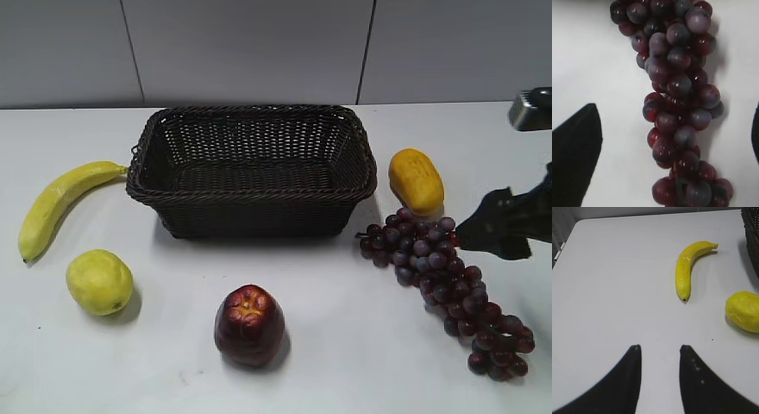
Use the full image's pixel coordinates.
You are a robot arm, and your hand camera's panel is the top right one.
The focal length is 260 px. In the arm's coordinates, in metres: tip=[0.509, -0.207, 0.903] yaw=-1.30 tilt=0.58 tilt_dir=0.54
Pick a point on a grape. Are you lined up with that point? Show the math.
Grape: at (674, 84)
Going straight down, the gripper lands at: (695, 115)
Gap right in the image ≈ -0.013 m
Gap up in the image ≈ 0.022 m
Image right, in the arm's axes = (cos(yaw), sin(yaw)) = (cos(-1.30), sin(-1.30)) = (0.267, -0.964)
Image up, in the arm's axes = (-sin(yaw), cos(yaw)) = (0.964, 0.267)
Move = gap right × image right + gap up × image up = -0.013 × (0.267, -0.964) + 0.022 × (0.964, 0.267) = (0.018, 0.018) m
New position = tip + move = (0.509, -0.207) + (0.018, 0.018) = (0.527, -0.189) m
Length of the move = √(0.018² + 0.018²) = 0.025 m
Lined up (within 0.02 m)? 0.025 ≥ 0.02, so no
